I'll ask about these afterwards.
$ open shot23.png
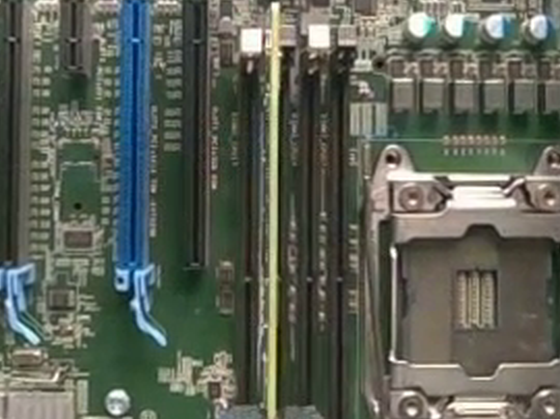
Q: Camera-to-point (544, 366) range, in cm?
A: Around 28.9 cm.
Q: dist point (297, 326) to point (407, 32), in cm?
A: Around 10.8 cm.
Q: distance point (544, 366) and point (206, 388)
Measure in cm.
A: Around 11.5 cm.
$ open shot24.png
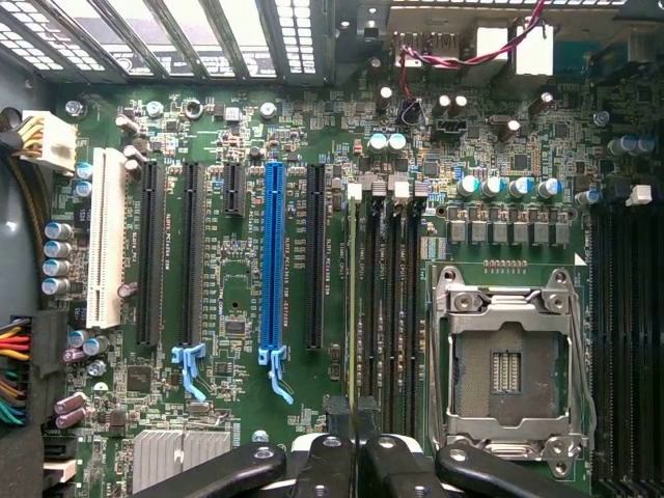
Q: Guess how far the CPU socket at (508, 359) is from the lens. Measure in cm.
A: Around 20.3 cm.
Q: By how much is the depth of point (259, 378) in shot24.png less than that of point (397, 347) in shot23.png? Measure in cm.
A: 8.0 cm.
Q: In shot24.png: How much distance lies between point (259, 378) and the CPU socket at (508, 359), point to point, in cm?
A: Around 12.5 cm.
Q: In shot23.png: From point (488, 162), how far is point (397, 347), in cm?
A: Around 7.1 cm.
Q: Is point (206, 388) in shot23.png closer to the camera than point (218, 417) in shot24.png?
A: Nope.
